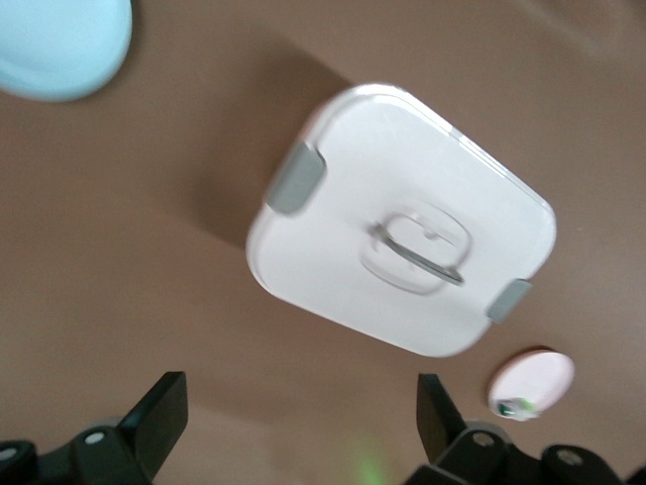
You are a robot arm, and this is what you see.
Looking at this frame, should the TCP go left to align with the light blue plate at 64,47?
yes
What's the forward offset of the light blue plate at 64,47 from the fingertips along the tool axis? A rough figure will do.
0.25 metres
